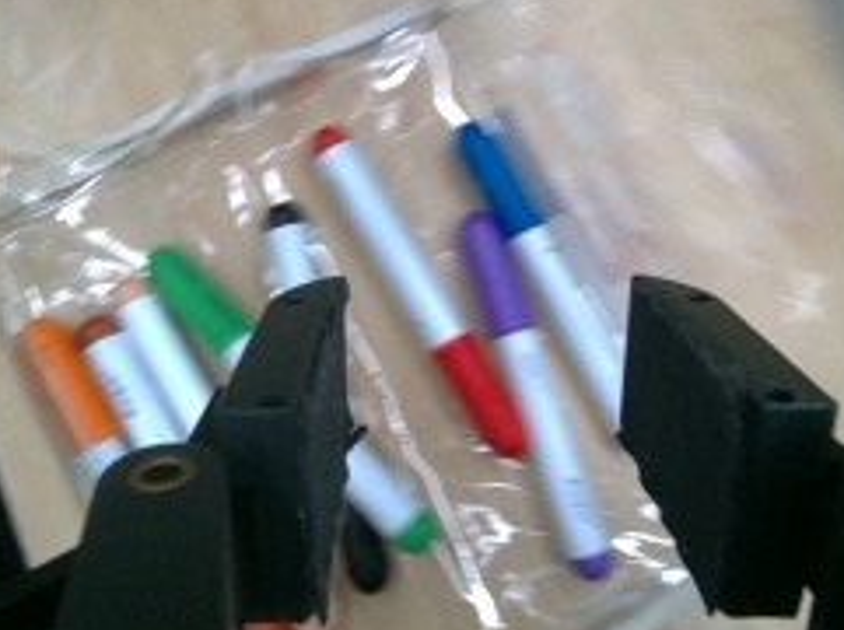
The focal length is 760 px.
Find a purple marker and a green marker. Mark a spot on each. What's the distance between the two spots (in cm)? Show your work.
Purple marker: pixel (579, 533), depth ≈ 25.8 cm
Green marker: pixel (197, 306), depth ≈ 25.6 cm
Offset across the image ≈ 15.0 cm
Depth offset = 25.8 − 25.6 = 0.2 cm
Distance = √(offset across the image² + depth offset²) = √(15.0² + 0.2²) = 15.0 cm
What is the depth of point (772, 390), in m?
0.073
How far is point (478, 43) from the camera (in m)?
0.304
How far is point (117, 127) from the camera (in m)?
0.276
